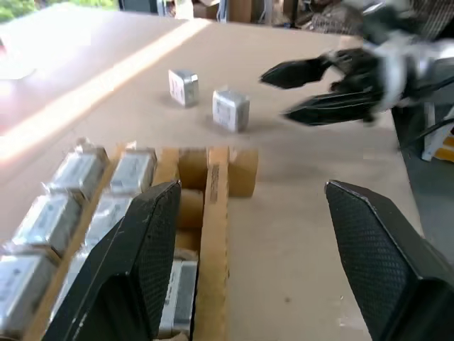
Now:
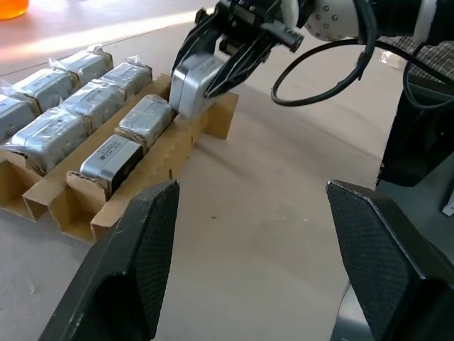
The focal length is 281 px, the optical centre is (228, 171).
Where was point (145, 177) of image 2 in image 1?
[215, 300]
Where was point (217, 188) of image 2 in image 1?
[276, 264]
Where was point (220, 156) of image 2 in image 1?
[260, 221]
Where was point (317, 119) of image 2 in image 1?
[326, 138]
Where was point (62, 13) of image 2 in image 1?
[17, 102]
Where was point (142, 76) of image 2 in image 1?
[150, 164]
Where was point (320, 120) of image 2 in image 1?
[329, 138]
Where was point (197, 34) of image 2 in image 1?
moved
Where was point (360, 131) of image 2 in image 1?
[371, 137]
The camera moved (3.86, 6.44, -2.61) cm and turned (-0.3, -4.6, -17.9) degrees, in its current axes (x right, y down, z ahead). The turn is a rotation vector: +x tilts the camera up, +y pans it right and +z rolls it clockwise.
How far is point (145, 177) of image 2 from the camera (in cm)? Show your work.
Same point in image 1: (215, 300)
Lens distortion: small
With the camera's turn undone = (215, 300) rotated by (0.3, 4.6, 17.9) degrees = (199, 291)
Parallax in y = 291 - 177 = 114 px
Pixels from centre = 291 - 171 = 120 px
Depth = (focal length * move down - pixels from centre * move ahead) / parallax = (281 * 6.44 - 120 * (-2.61)) / 114 = (1809.64 - (-313.2)) / 114 = 2122.84 / 114 = 18.6 cm
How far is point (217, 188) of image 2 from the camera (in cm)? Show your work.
Same point in image 1: (276, 264)
Lens distortion: small
With the camera's turn undone = (276, 264) rotated by (0.3, 4.6, 17.9) degrees = (268, 277)
Parallax in y = 277 - 188 = 89 px
Pixels from centre = 277 - 171 = 106 px
Depth = (focal length * move down - pixels from centre * move ahead) / parallax = (281 * 6.44 - 106 * (-2.61)) / 89 = (1809.64 - (-276.66)) / 89 = 2086.3 / 89 = 23.4 cm
